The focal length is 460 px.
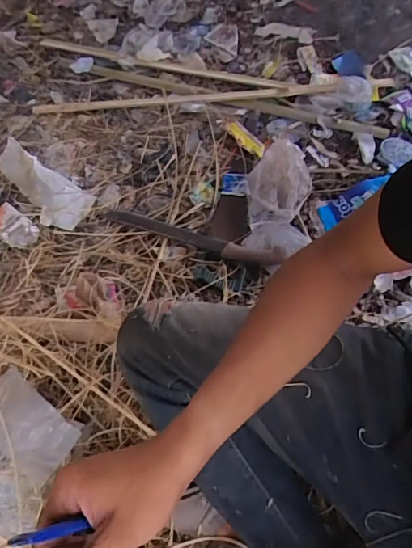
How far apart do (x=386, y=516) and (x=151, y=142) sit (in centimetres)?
90.9

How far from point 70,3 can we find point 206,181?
0.826m

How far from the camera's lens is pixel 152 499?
33.9 centimetres

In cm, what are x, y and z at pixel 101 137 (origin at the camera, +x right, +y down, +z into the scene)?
(-25.4, -33.2, 111.3)

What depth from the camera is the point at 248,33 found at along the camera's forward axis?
4.177ft

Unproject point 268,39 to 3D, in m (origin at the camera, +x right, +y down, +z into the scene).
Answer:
(0.171, -0.644, 1.249)

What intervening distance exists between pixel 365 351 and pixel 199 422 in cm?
26.4

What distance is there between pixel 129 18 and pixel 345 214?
87.6cm

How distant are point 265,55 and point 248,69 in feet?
0.216

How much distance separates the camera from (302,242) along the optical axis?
90.9cm

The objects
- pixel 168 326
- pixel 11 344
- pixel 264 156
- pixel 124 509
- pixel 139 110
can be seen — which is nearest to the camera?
pixel 124 509

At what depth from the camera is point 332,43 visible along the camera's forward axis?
3.962ft

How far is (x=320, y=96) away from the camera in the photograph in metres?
1.099

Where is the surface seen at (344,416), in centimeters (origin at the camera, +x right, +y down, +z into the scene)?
(15.4, 15.9, 51.4)

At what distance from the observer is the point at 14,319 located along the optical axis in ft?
2.491

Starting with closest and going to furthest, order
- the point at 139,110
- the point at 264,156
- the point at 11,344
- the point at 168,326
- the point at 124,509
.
the point at 124,509 < the point at 168,326 < the point at 11,344 < the point at 264,156 < the point at 139,110

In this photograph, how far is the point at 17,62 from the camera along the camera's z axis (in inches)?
49.87

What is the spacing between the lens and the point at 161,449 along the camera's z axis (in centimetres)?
35.5

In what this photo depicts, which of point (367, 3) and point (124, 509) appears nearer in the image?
point (124, 509)

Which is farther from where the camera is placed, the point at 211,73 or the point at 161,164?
the point at 211,73

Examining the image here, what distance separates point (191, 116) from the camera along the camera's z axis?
113.6 centimetres

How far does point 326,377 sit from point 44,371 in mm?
437

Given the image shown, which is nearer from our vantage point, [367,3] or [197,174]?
[197,174]
